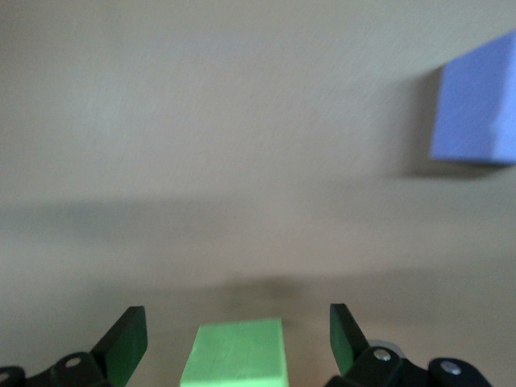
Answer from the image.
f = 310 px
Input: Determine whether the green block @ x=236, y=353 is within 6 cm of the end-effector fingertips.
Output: Yep.
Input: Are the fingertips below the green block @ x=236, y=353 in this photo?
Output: Nope.
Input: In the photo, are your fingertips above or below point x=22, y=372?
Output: Above.
